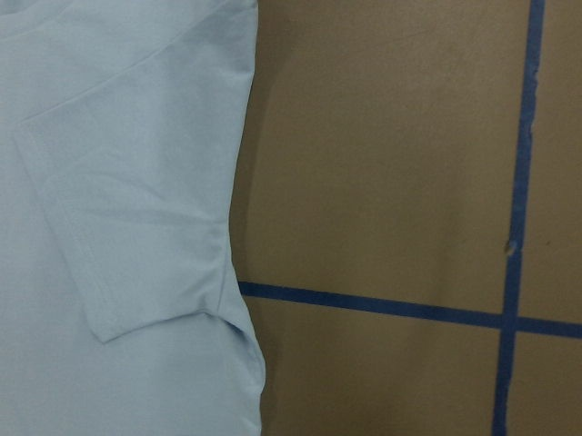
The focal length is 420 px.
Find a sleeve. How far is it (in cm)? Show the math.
Position in the image: (130, 163)
Edge pixels: (132, 66), (222, 287)
Apparent span = sqrt((222 - 132)^2 + (287 - 66)^2) = 239 px
True span: about 18.2 cm
Depth = focal length * true span / apparent span = 420 * 18.2 / 239 = 32.0 cm
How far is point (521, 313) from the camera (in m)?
0.281
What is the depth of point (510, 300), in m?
0.283
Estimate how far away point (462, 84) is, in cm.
29.7
